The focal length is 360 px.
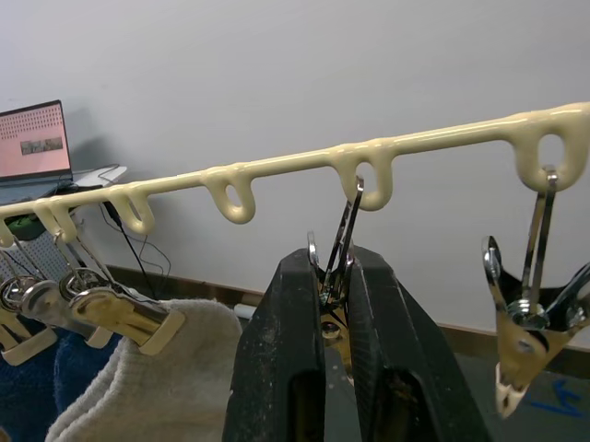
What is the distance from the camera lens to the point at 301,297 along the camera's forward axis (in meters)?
0.07

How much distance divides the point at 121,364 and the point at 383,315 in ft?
0.29

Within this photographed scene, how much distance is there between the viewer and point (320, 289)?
0.09m

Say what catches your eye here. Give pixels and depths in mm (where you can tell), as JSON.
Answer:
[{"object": "light grey sock", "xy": [138, 369], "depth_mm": 113}, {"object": "metal clip", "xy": [338, 252], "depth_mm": 102}, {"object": "clip hanger", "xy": [368, 153]}]

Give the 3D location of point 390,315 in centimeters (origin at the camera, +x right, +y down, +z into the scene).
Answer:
(1.8, 1.9, 6.9)

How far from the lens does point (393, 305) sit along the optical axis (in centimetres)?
7.2

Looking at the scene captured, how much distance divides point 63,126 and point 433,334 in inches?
47.45

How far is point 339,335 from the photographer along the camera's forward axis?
0.309 feet

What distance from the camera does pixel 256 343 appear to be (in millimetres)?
67

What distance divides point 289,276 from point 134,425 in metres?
0.09

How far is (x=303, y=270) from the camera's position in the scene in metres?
0.08

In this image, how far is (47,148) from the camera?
40.53 inches

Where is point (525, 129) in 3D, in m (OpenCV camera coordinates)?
(0.054, -0.021, 0.084)

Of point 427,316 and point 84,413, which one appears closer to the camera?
point 427,316

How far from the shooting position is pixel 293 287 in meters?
0.08

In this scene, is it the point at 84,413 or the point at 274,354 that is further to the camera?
the point at 84,413
